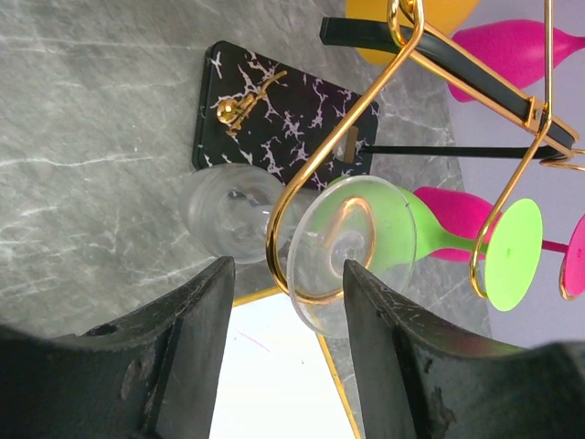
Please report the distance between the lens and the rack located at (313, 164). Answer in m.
~0.141 metres
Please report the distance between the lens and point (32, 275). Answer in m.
~0.323 metres
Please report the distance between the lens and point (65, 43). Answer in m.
~0.307 metres
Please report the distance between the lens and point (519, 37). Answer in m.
~0.359 metres
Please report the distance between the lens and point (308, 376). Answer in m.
~0.375 metres
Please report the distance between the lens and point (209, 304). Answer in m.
~0.105 metres
